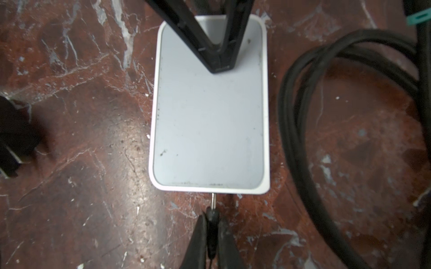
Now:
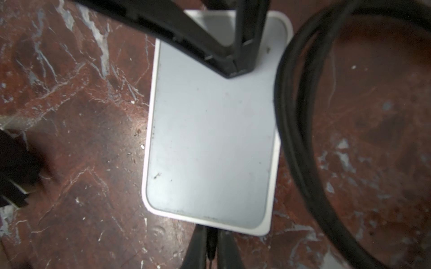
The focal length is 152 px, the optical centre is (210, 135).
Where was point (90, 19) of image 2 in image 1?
[122, 19]
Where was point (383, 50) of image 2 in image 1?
[359, 88]
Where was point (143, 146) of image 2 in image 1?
[149, 134]
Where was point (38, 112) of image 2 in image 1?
[51, 89]
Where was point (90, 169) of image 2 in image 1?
[91, 151]
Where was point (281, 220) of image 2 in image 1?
[269, 222]
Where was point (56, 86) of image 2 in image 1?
[76, 69]
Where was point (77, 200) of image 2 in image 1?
[69, 180]
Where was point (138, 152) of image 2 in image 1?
[143, 141]
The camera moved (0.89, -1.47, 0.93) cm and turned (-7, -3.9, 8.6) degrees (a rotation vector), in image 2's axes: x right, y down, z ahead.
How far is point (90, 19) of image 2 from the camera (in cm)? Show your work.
In image 1: (122, 19)
Lens distortion: small, but non-square pixels can throw off triangulation
Depth by eye ≈ 11.3 cm
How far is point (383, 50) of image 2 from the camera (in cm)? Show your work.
In image 1: (359, 88)
Lens distortion: small, but non-square pixels can throw off triangulation
Depth by eye ≈ 8.6 cm
